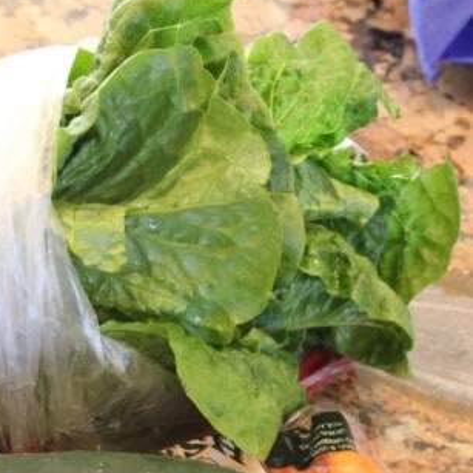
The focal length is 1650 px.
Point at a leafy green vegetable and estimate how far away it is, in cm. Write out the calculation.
Position in the image: (315, 88)
Opposite edges: (254, 42), (364, 125)
Size in pixels = sqrt((364 - 254)^2 + (125 - 42)^2) = 138 px
True size: about 5.6 cm
Distance = focal length * true size / size in pixels = 1650 * 5.6 / 138 = 67.0 cm
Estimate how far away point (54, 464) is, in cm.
58.2
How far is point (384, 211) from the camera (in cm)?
68.2
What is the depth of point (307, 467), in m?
0.655
